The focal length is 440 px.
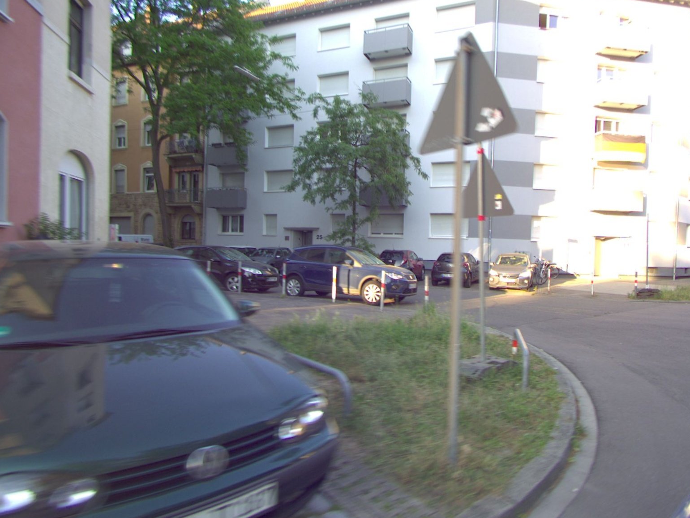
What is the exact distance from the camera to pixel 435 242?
2475cm

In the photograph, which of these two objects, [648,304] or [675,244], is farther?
[675,244]

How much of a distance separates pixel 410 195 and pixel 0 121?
1991cm

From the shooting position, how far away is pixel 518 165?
23.8 m

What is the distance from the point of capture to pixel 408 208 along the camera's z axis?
25.5 metres

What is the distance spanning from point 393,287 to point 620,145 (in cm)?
1916

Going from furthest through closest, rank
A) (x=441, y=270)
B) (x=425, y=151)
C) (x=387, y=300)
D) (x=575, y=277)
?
(x=575, y=277)
(x=441, y=270)
(x=387, y=300)
(x=425, y=151)

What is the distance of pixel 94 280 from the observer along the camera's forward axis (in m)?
2.82

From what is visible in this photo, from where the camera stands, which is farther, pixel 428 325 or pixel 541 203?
pixel 541 203

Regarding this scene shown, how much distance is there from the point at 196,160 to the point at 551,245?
931 inches

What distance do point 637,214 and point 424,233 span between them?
12.2 meters

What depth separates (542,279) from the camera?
20.0 m

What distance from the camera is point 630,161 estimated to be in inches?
967

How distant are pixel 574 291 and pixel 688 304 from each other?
4.14m

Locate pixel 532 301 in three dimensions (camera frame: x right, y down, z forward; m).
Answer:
(5.72, 1.25, 13.36)

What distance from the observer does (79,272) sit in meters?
2.83

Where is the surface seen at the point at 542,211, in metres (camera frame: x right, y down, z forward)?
(11.11, -2.56, 24.48)

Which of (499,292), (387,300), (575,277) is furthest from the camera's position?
(575,277)

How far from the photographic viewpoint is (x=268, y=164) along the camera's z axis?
1161 inches

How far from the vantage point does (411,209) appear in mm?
25412

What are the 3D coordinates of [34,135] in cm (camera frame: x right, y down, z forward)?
(-618, -238, 909)

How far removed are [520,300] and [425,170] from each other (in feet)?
41.9

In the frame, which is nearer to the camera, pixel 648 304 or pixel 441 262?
pixel 648 304
